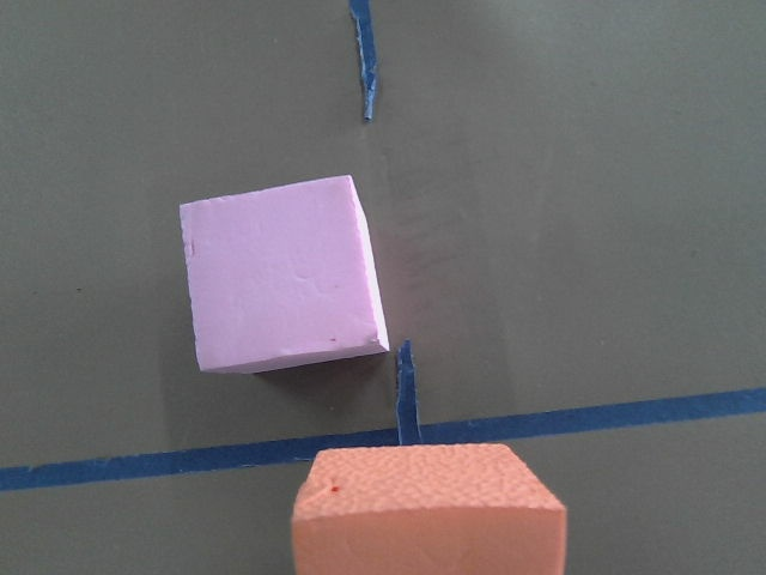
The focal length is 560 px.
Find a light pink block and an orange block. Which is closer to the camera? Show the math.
Light pink block: pixel (280, 266), depth ~ 19.1 cm
Orange block: pixel (424, 509), depth ~ 10.8 cm
Compare the depths: 10.8 < 19.1
Answer: orange block
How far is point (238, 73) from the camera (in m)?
0.271
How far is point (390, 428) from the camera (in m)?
0.238
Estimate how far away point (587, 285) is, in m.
0.244
